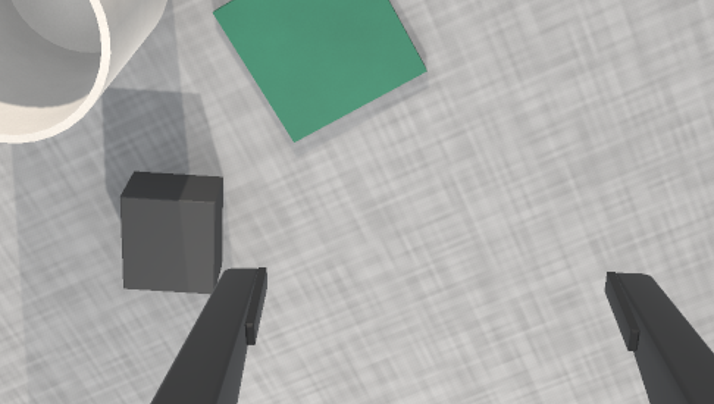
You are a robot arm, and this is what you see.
### How much distance separates the camera from the mug at (22, 9)? I need it in centimetres.
41.1 cm

### distance from camera to the block at (172, 232)? I need it in centimetres.
42.7 cm

### distance the block at (172, 232) and the point at (193, 150)
I need it in centimetres.
4.2 cm

### Using depth, how far is the point at (604, 347) from the point at (12, 182)? I need it in centimetres.
30.6 cm

### Estimate depth: the point at (357, 121). I need it in centimetres.
43.7 cm

### depth from camera for the tile at (321, 37)
I need it in centimetres.
41.6 cm

### How far into the scene is the point at (213, 8), counting from the camera? I need it in centimetres.
41.5 cm

### Is the point at (193, 150) more distant from the camera than 74 cm? (yes/no)
no

